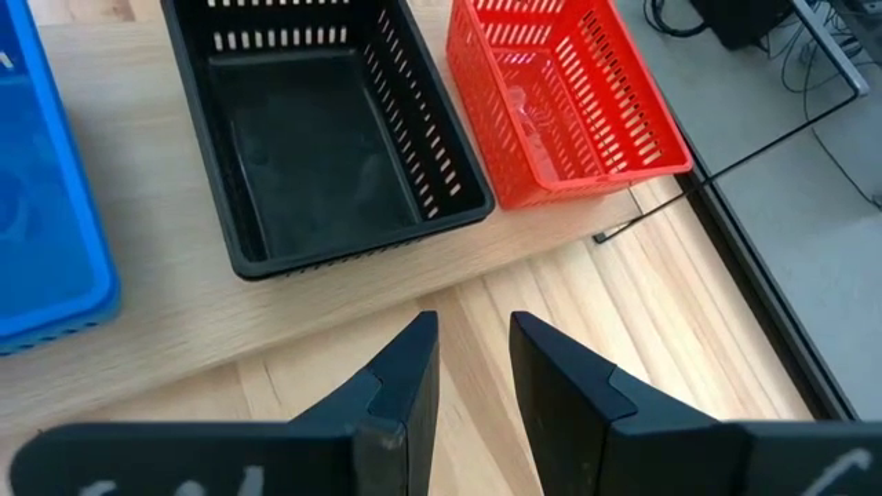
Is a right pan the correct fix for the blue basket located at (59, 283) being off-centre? no
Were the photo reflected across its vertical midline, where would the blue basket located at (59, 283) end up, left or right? right
